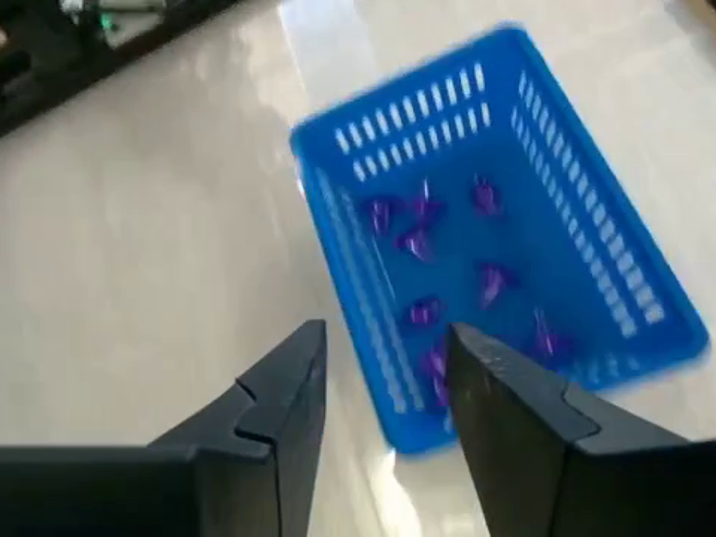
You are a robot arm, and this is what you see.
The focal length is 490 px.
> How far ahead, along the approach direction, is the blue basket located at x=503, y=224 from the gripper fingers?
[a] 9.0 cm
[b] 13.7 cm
[b] 13.7 cm
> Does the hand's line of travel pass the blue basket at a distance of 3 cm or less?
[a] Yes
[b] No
[b] No
